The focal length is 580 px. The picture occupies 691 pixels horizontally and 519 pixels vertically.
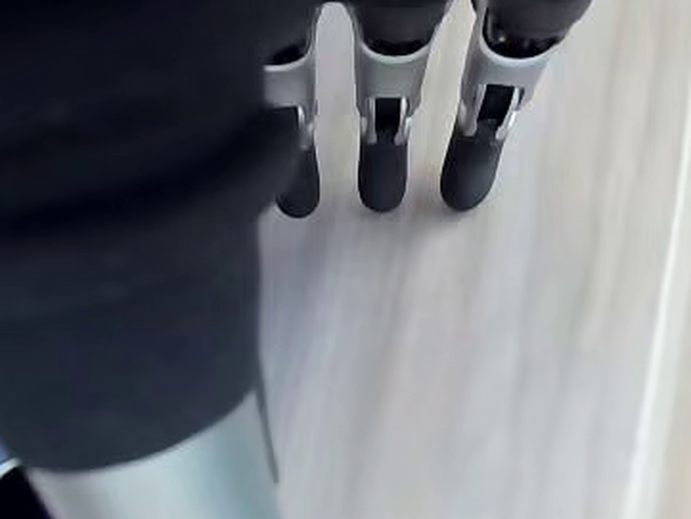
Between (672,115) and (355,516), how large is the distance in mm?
115

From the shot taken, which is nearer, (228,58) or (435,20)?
(228,58)

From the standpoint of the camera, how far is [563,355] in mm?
130

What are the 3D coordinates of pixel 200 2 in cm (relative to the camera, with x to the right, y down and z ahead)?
(-1.1, -1.9, 4.6)

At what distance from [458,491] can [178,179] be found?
0.350ft

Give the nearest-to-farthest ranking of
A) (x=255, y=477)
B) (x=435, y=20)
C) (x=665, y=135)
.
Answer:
(x=255, y=477), (x=435, y=20), (x=665, y=135)

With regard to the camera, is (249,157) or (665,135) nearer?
(249,157)

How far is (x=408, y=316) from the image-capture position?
0.148 metres

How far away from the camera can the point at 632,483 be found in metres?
0.116

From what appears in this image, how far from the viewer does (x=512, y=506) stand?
12.2 centimetres

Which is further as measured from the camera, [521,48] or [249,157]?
[521,48]

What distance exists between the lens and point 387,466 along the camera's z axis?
0.448ft

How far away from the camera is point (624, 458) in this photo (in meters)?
0.118

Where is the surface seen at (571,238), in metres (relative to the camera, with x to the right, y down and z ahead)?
(0.051, -0.004, 0.138)

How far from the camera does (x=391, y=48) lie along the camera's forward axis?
0.121 m

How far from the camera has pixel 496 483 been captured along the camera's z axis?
0.125 metres

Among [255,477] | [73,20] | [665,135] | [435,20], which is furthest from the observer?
[665,135]

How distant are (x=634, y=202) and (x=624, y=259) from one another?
0.013 m

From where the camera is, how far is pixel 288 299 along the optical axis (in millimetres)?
169

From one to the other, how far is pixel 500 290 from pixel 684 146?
0.159ft

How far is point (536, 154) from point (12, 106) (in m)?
0.126

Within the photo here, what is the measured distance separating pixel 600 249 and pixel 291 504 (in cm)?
9.6

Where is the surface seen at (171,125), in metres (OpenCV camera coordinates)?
(-0.014, -0.010, 0.047)
